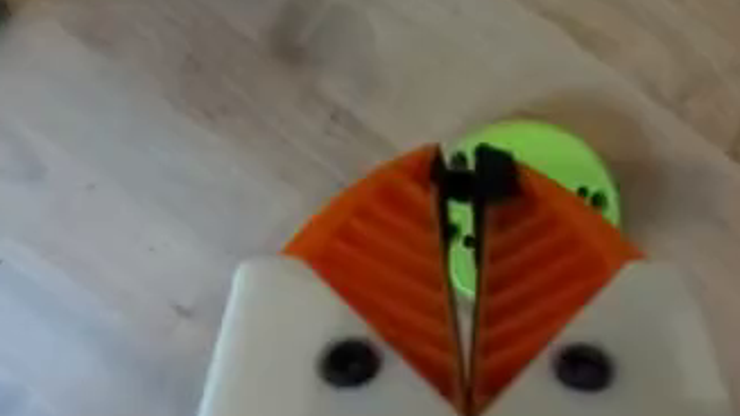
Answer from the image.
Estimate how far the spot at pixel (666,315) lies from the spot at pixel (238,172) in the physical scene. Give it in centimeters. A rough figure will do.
About 27 centimeters, straight-line.
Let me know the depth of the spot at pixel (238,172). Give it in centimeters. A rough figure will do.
The camera is 39 centimeters from the spot at pixel (238,172).
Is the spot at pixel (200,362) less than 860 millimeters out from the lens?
yes
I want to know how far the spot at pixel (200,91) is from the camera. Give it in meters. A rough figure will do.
Its depth is about 0.39 meters.
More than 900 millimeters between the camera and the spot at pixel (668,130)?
no
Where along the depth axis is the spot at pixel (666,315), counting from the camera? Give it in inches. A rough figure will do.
The camera is 6 inches from the spot at pixel (666,315).
